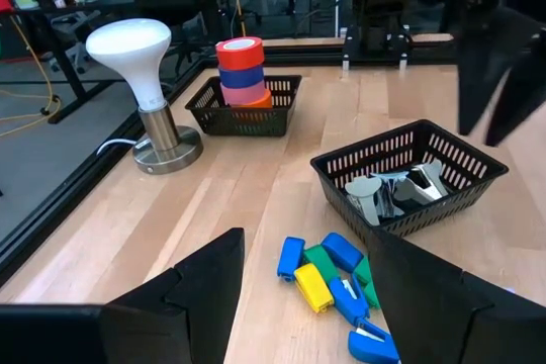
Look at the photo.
**What's the depth to the tape at column 239, row 51, in inches? A rough figure will do.**
17in

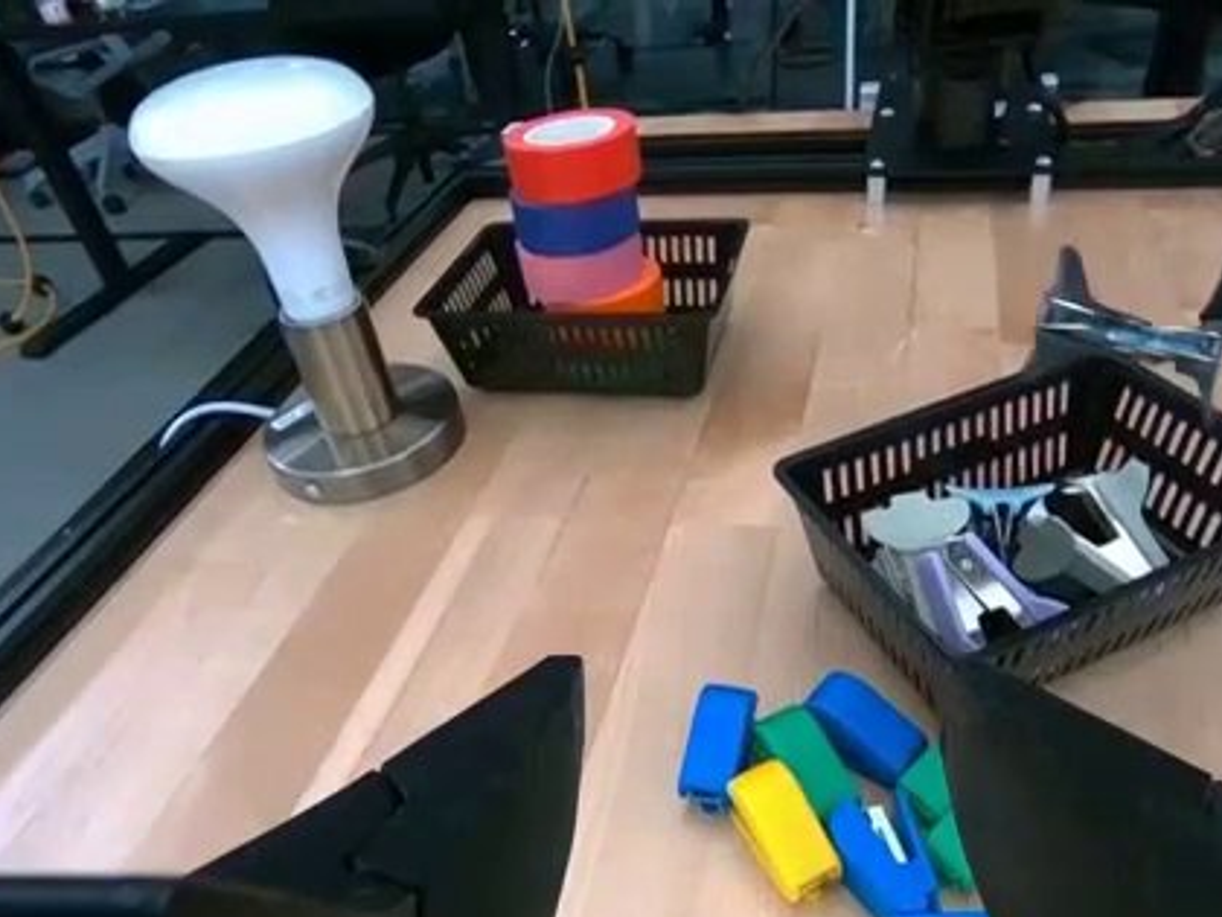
**What's the depth to the tape at column 568, row 149, in inches? A rough figure will do.**
17in

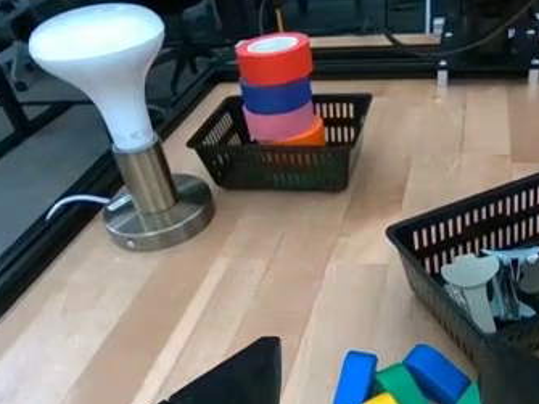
**What's the depth to the black basket at column 248, row 166, in inches? A rough figure will do.**
19in

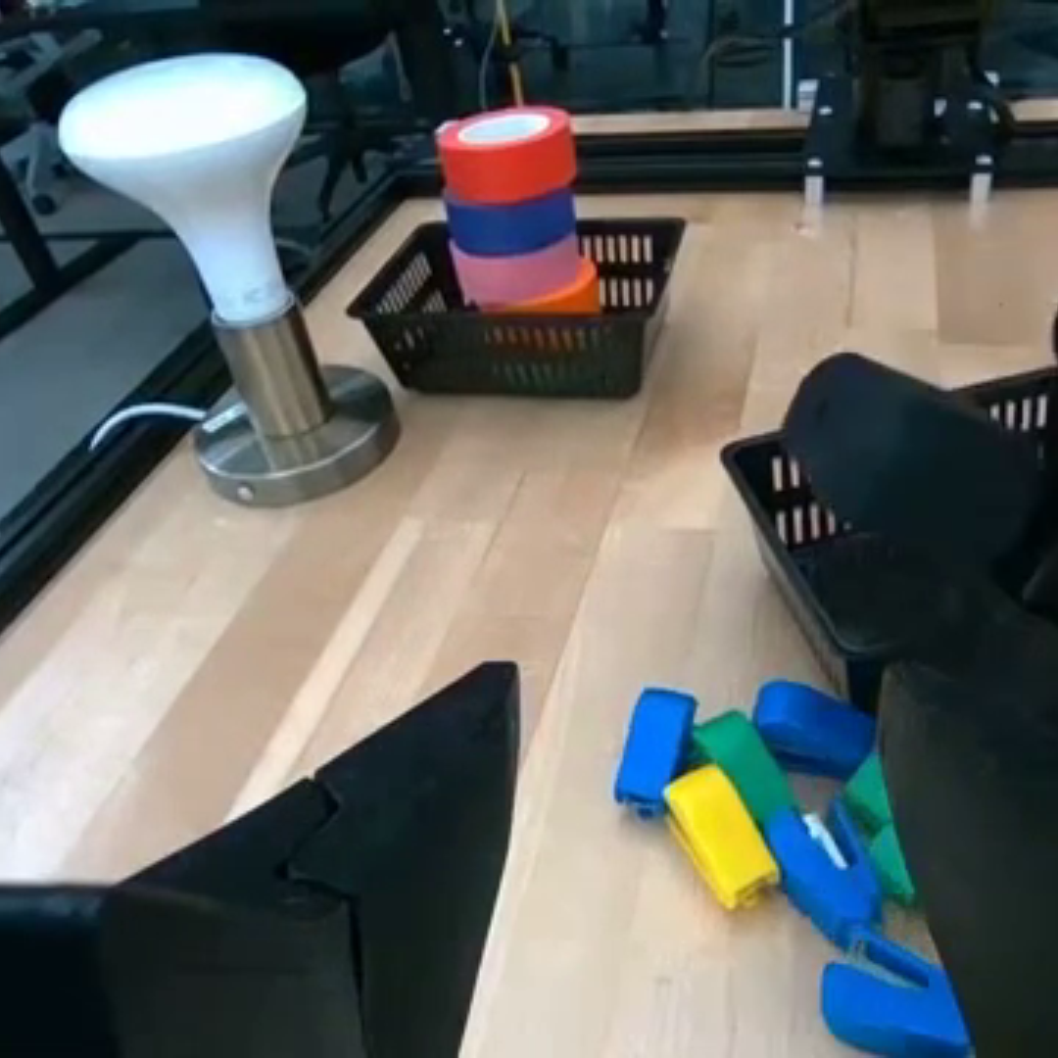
**What's the depth to the black basket at column 459, row 351, in inches? A rough figure will do.**
19in

